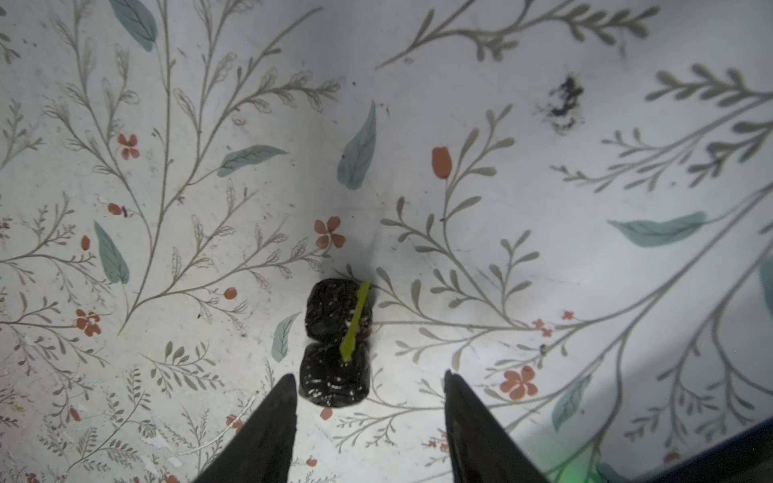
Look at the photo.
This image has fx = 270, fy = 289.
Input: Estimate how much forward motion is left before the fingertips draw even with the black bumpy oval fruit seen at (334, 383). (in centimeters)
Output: 1.1
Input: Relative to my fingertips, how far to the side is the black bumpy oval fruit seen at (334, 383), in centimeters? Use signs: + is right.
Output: -1.4
